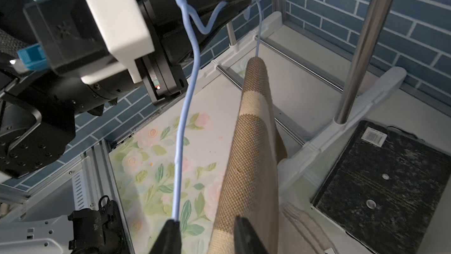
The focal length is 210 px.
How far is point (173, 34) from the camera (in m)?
0.165
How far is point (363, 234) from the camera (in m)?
0.370
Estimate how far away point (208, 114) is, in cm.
62.6
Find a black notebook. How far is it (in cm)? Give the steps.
Location: (380, 191)
Edges: (357, 239), (412, 136)
Size in the image = √((412 − 357)² + (239 − 136)²) = 117 px
Real size ≈ 22.5 cm
Distance from the camera = focal length × real size ÷ size in the image = 210 × 22.5 ÷ 117 = 40.4 cm
